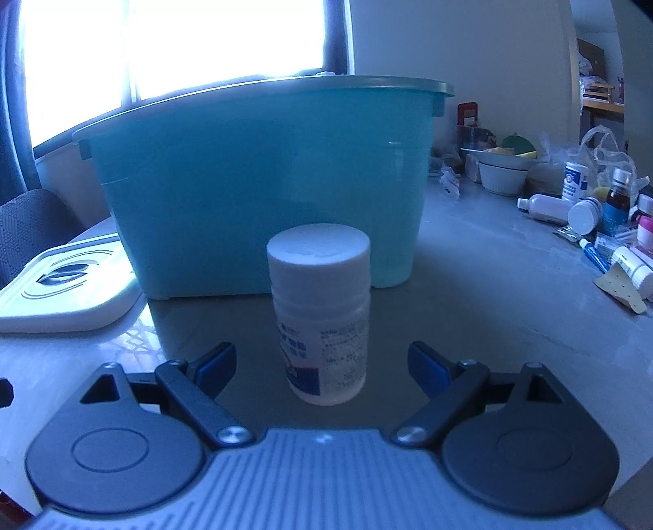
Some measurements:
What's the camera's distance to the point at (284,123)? 17.5 cm or so.
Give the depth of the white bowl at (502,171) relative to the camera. Maybe 50.3 cm.
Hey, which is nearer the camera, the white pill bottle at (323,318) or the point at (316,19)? The white pill bottle at (323,318) is closer.
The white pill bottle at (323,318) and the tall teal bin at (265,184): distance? Around 11.4 cm, point to point.
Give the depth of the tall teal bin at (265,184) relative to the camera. I'd estimate 20.0 cm.
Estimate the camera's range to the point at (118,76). The camera is 68.0 cm from the point at (118,76).
